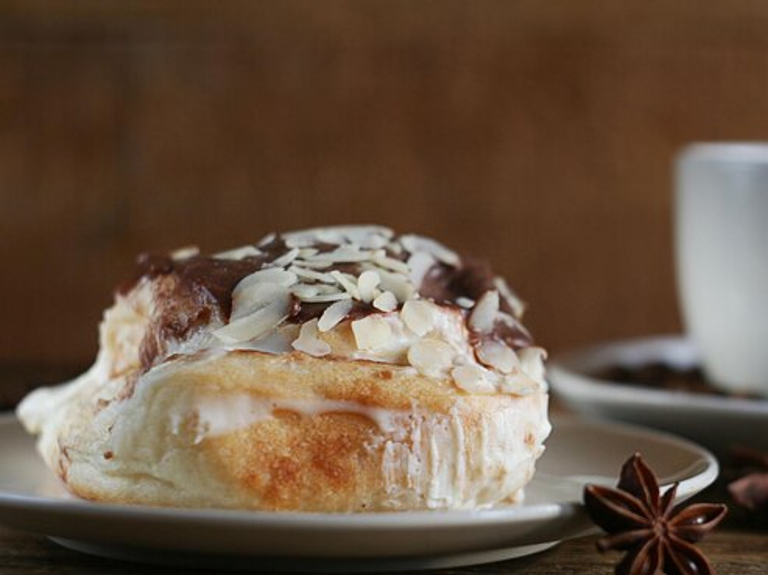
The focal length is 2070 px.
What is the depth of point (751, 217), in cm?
55.7
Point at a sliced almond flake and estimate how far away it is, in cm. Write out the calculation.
Position in the image: (254, 323)
Edge pixels: (220, 338), (290, 306)
Span in the image = sqrt((290 - 220)^2 + (338 - 306)^2) = 77 px
Real span ≈ 1.5 cm
Distance from the camera = focal length * real span / span in the image = 2070 * 1.5 / 77 = 40.3 cm
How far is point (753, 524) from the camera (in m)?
0.47
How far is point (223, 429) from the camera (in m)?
0.39
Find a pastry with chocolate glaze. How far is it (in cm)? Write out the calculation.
Position in the image: (302, 380)
Edge pixels: (17, 409), (541, 366)
Span in the image = sqrt((541 - 17)^2 + (409 - 366)^2) = 526 px
Real span ≈ 10.4 cm
Distance from the camera = focal length * real span / span in the image = 2070 * 10.4 / 526 = 40.9 cm
